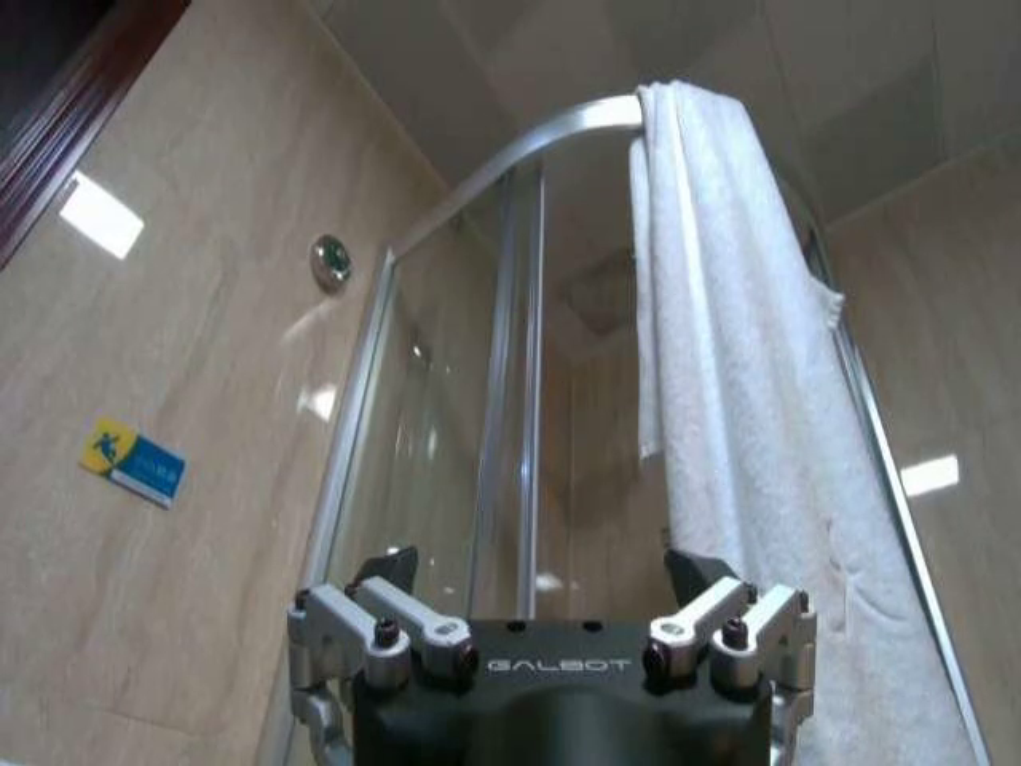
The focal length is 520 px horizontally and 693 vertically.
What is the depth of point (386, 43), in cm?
127.4
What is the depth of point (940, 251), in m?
1.313
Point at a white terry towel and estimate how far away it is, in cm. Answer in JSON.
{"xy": [774, 490], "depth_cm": 51.4}
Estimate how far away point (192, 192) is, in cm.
90.2
